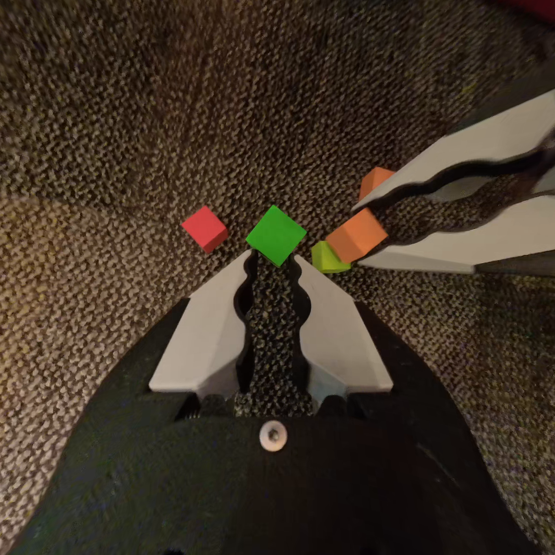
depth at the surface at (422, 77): 268 millimeters
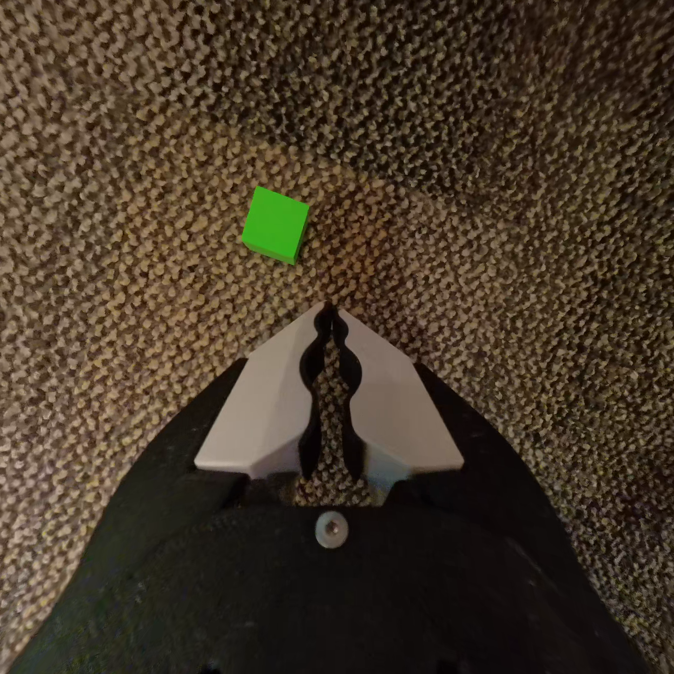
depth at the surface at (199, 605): 42 millimeters
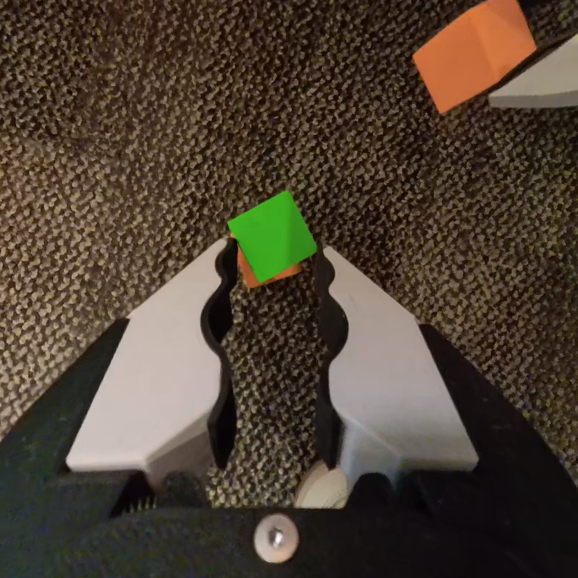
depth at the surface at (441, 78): 137 millimeters
